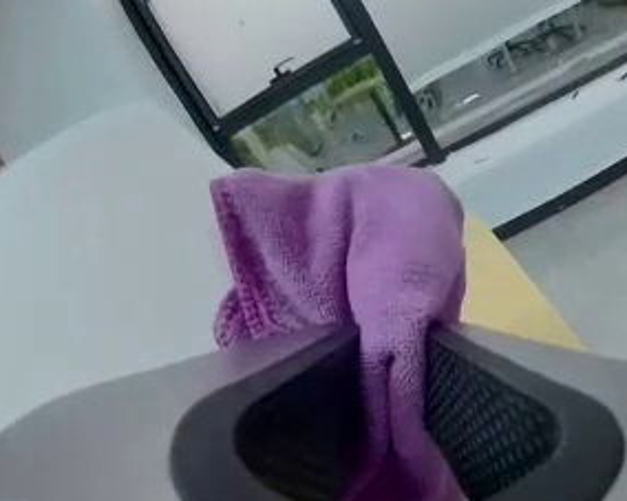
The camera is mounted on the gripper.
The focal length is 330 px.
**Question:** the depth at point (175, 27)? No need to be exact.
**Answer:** 134 centimetres

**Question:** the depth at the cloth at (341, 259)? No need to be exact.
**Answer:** 11 centimetres

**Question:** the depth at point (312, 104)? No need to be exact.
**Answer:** 154 centimetres

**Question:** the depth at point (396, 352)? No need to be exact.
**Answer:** 10 centimetres

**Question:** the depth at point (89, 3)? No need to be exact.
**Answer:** 108 centimetres

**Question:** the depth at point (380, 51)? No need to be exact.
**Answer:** 122 centimetres

